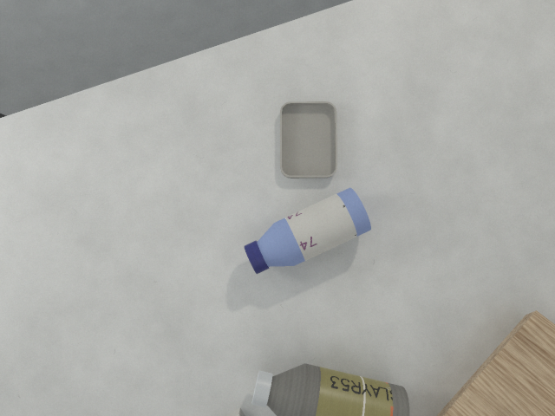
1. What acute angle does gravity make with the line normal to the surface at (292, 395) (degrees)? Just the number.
38
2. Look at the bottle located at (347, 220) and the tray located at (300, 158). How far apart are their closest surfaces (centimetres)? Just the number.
2.1
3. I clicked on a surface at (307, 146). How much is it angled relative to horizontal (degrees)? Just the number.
0
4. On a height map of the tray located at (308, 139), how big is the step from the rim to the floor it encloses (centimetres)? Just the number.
0.8
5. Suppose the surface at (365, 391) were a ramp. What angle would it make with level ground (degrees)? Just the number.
55
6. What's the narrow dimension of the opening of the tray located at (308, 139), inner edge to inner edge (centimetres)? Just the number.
5.4
